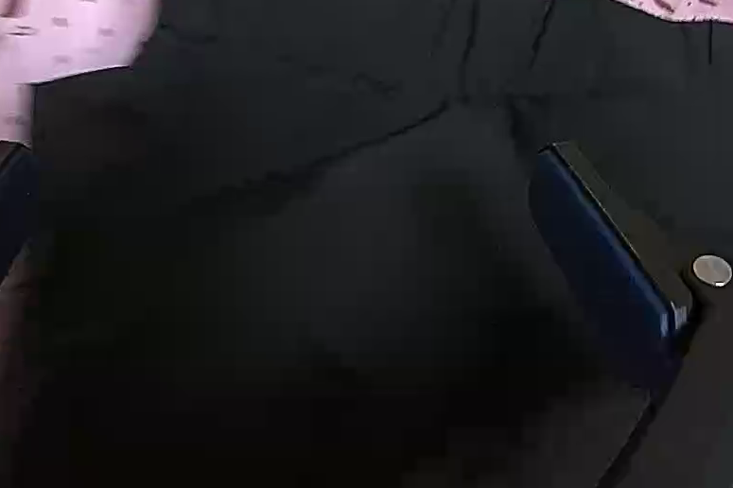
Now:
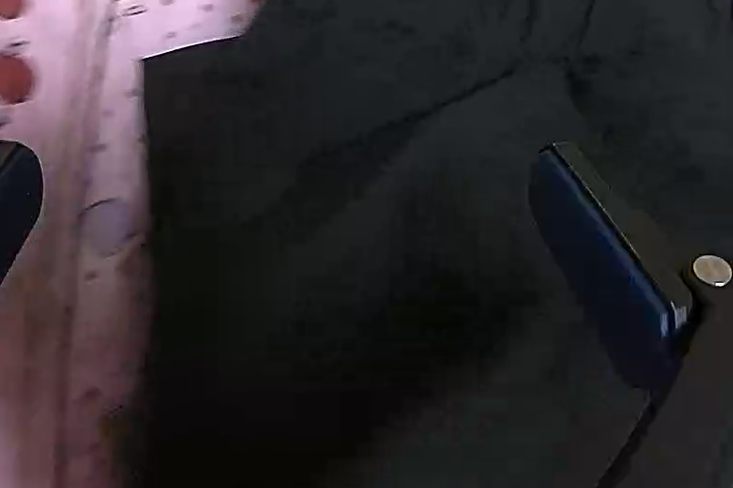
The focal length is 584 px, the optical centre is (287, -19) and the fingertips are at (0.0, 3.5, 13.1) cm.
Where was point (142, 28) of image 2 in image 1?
[30, 50]
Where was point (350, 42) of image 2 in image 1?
[257, 72]
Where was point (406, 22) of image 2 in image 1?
[313, 48]
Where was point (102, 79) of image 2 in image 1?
out of view
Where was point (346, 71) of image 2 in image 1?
[254, 105]
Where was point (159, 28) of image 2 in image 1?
[49, 51]
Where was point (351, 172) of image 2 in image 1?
[260, 214]
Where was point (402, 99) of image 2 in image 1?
[319, 137]
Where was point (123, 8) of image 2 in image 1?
[9, 27]
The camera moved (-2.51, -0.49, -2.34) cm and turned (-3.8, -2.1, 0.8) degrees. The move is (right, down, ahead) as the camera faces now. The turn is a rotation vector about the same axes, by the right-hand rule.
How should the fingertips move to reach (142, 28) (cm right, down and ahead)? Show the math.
Match in image 1: (30, 50)
Lens distortion: too large to triangulate
Estimated depth ≈ 19.6 cm
Right of the camera = (x - centre x) × depth / focal length = (142 - 287) × 19.6 / 584 = -4.9 cm
Down from the camera = (y - centre y) × depth / focal length = (28 - (-19)) × 19.6 / 584 = 1.6 cm
Offset = (right, down, depth) - fingertips = (-4.9, 1.6, 19.6) - (0.0, 3.5, 13.1) = (-4.9, -1.9, 6.5) cm
Between the fingers? no
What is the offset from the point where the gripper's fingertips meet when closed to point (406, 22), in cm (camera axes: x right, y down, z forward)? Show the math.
Match in image 1: (313, 48)
Lens distortion: small
Corrected for the turn = (313, 48) rotated by (3.8, 2.1, -0.8) degrees = (335, 9)
Disparity in x = 335 - 406 = -71 px
Pixels from centre = 335 - 287 = 48 px
Depth = (focal length × move right - pixels from centre × move ahead) / disparity = (584 × (-2.51) - 48 × (-2.34)) / (-71) = (-1465.84 - (-112.32)) / (-71) = -1353.52 / (-71) = 19.1 cm
Right of the camera = (x - centre x) × depth / focal length = (406 - 287) × 19.1 / 584 = 3.9 cm
Down from the camera = (y - centre y) × depth / focal length = (22 - (-19)) × 19.1 / 584 = 1.3 cm
Offset = (right, down, depth) - fingertips = (3.9, 1.3, 19.1) - (0.0, 3.5, 13.1) = (3.9, -2.2, 6.0) cm
Between the fingers? no
